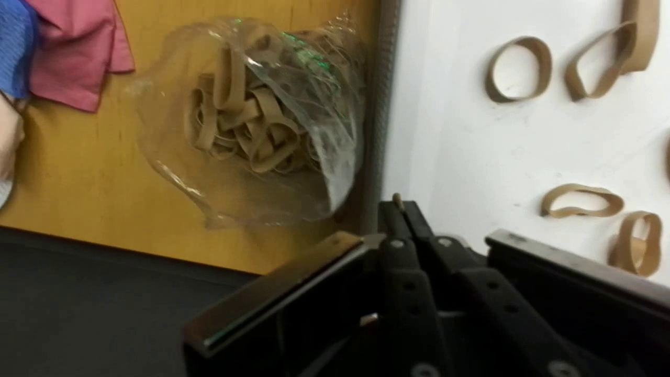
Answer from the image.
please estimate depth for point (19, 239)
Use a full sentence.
The distance from the camera to point (19, 239) is 562mm.

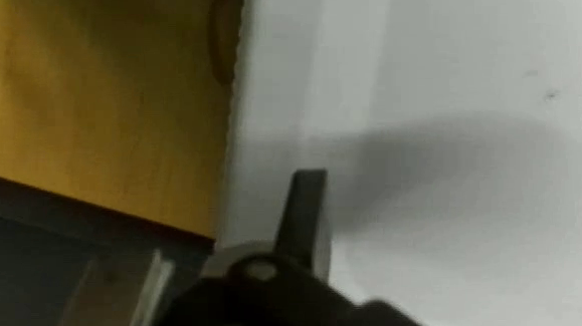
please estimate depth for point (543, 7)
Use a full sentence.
The distance from the camera to point (543, 7) is 207mm.

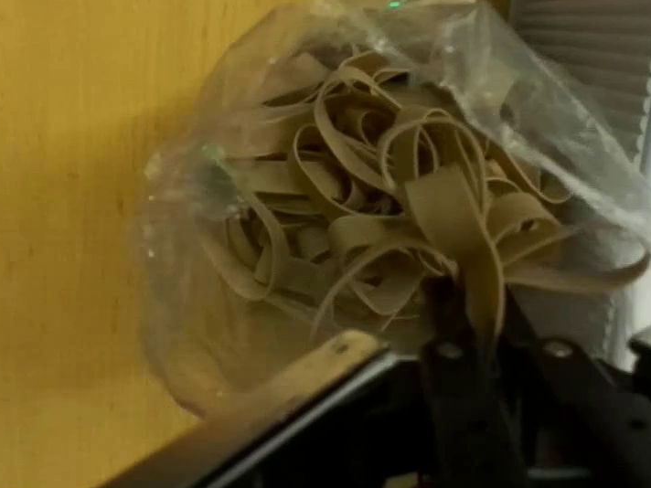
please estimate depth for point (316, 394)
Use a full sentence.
The distance from the camera to point (316, 394) is 111mm.

